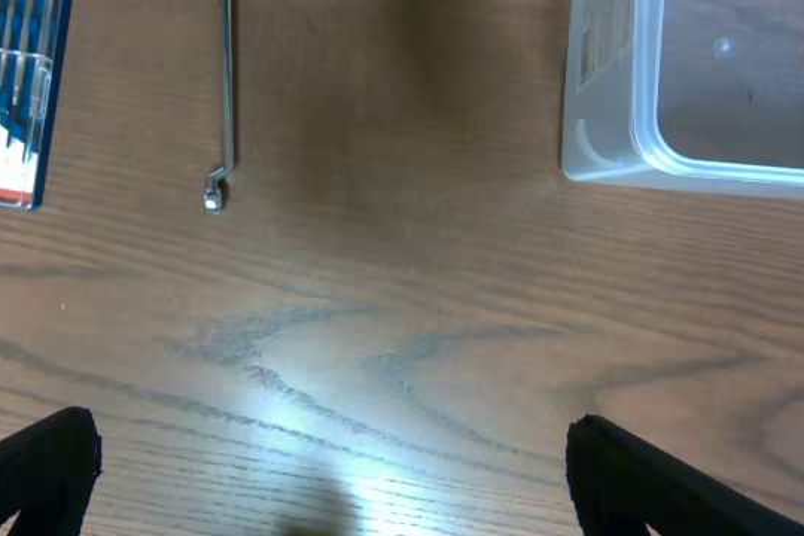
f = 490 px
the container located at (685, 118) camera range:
268 millimetres
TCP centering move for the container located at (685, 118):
197 millimetres to the right, 30 millimetres up
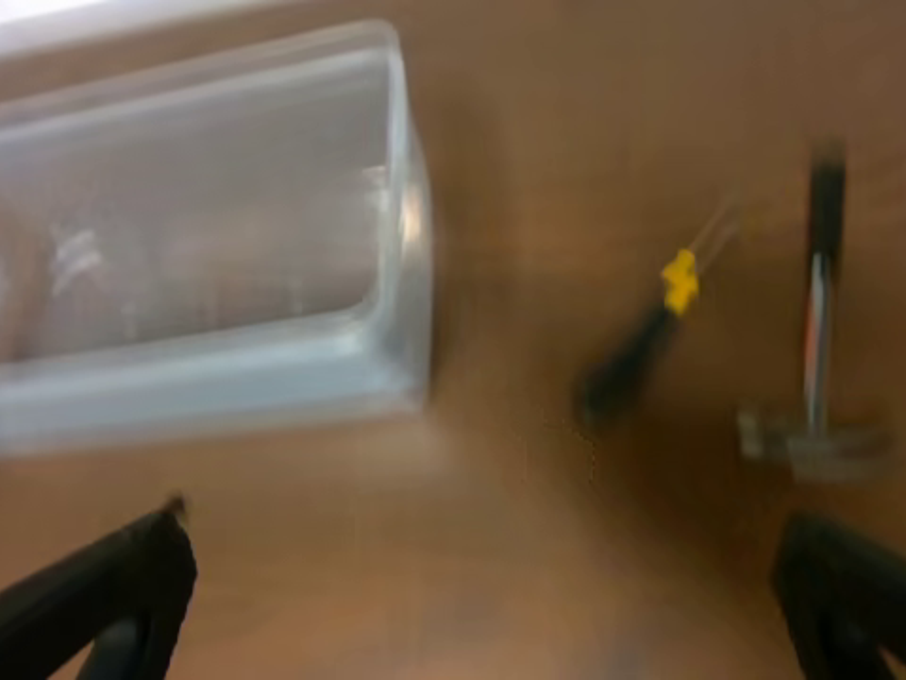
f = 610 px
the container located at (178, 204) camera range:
434 millimetres
